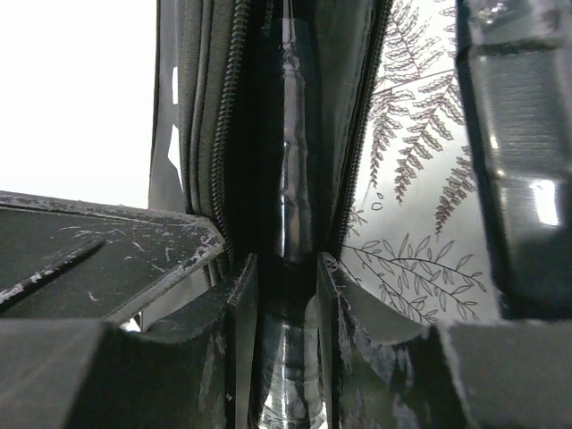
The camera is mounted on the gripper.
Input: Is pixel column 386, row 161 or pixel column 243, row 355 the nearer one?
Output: Pixel column 243, row 355.
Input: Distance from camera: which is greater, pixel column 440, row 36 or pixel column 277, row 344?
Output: Pixel column 277, row 344.
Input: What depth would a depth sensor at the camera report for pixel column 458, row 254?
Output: 0.110 meters.
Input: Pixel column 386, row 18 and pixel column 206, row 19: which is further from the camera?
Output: Pixel column 386, row 18.
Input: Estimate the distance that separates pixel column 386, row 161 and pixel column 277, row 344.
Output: 0.082 meters.
